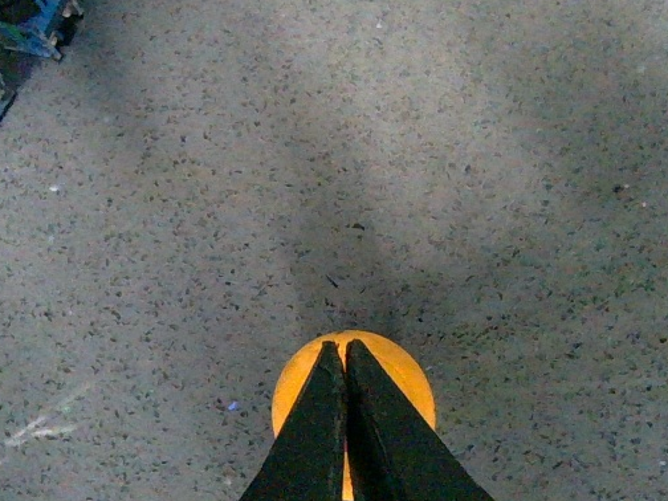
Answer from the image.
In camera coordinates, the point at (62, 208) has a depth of 8.1 in.
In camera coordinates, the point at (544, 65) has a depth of 8.5 in.
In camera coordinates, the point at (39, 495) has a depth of 7.0 in.
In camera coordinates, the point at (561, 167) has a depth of 8.0 in.
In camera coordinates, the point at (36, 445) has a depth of 7.2 in.
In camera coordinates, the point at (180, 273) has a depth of 7.8 in.
